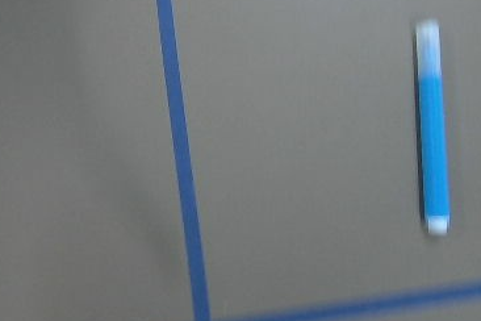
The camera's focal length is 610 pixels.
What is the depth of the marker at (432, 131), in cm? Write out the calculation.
Actual span ≈ 14.7 cm
Endpoints: (427, 20), (437, 234)
Apparent span = sqrt((437 - 427)^2 + (234 - 20)^2) = 214 px
Distance = focal length * actual span / apparent span = 610 * 14.7 / 214 = 41.9 cm
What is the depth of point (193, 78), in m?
0.410
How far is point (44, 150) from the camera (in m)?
0.394
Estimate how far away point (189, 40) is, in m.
0.414
